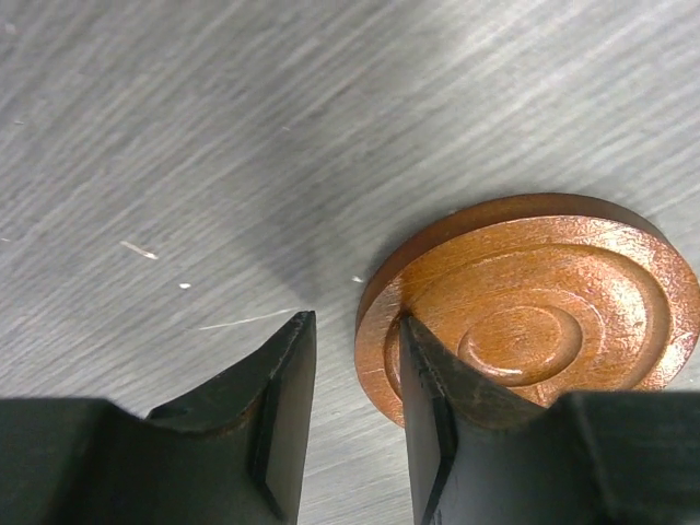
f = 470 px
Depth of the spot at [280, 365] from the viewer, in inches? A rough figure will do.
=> Somewhere near 4 in.
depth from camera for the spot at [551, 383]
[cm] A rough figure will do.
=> Its depth is about 16 cm.
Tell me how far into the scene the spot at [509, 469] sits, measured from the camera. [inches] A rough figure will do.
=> Around 2 in.
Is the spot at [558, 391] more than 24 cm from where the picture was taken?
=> nope
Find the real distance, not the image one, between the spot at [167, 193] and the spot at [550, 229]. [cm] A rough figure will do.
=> It's about 11 cm.
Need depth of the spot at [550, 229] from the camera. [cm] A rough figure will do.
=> I'd estimate 13 cm.
